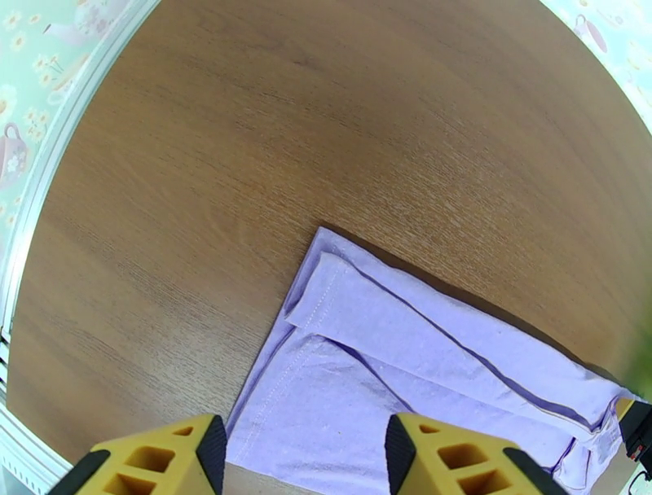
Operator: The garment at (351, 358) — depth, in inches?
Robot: 9.4 in from the camera.
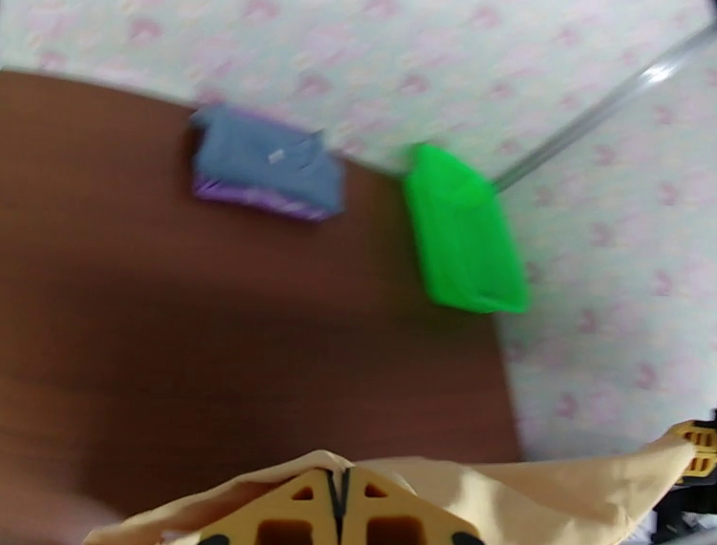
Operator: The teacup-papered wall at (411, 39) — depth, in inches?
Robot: 23.4 in from the camera.
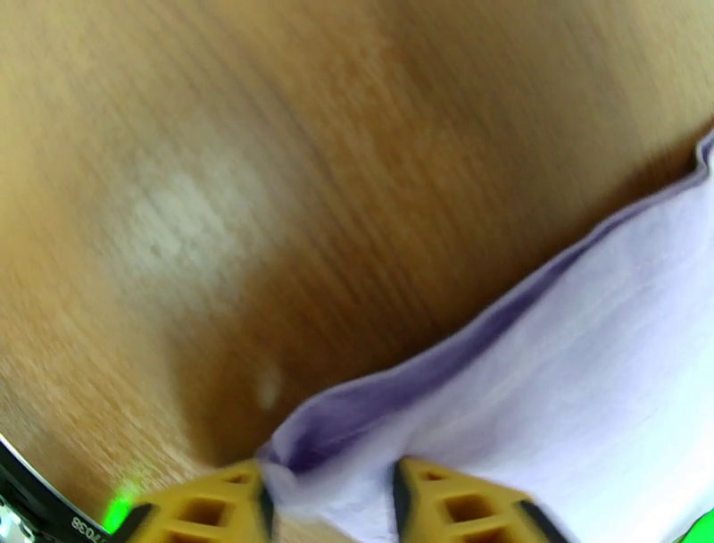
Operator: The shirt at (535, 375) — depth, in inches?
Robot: 3.0 in from the camera.
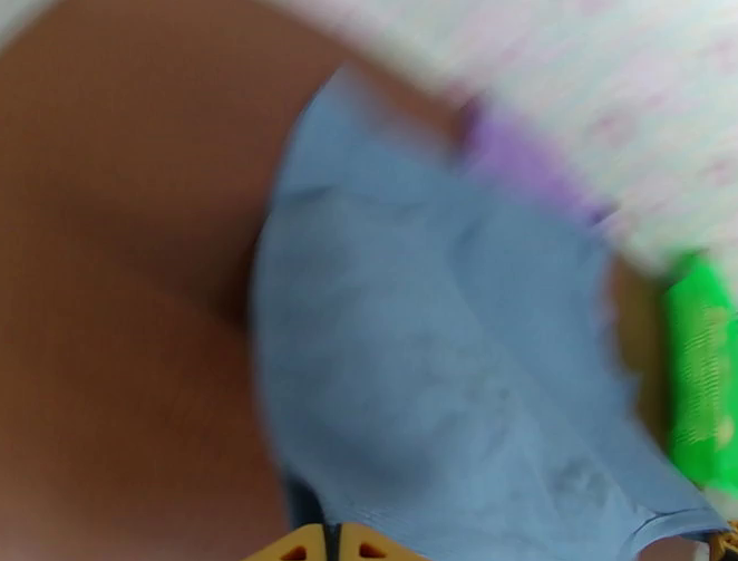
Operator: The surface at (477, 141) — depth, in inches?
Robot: 17.6 in from the camera.
